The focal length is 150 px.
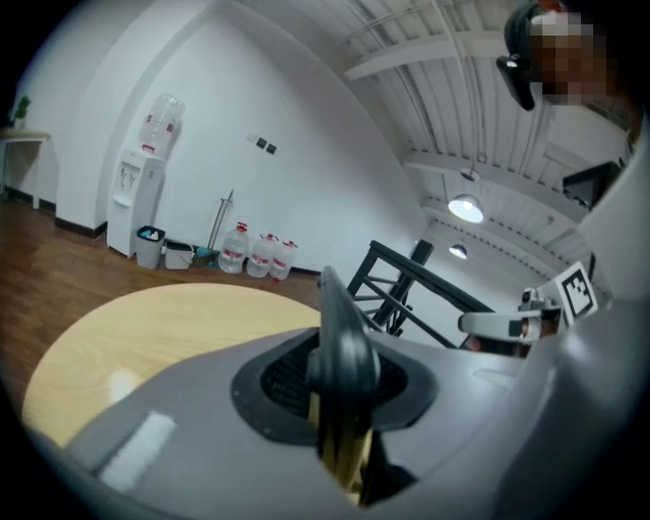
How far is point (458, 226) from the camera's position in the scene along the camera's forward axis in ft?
12.704

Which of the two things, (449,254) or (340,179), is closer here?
(340,179)

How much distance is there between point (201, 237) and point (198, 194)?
413 millimetres

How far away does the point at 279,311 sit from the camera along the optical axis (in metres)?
0.332

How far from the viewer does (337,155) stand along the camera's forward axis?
1685 mm

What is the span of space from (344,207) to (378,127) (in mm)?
1271

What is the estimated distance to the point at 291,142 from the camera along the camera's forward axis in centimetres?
133.7

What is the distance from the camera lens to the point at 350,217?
2.327 metres

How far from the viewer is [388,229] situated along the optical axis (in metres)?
3.097

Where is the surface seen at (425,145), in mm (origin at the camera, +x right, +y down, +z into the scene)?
(1635, -1809, 1909)

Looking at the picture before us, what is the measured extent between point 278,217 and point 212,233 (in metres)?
0.718

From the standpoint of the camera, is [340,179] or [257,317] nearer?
[257,317]

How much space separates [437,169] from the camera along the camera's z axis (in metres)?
1.912

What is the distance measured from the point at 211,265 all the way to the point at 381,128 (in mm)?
2745

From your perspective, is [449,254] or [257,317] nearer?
[257,317]

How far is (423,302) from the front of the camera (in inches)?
171.15

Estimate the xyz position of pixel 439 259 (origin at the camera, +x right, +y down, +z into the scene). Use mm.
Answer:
(3745, 103, 4336)
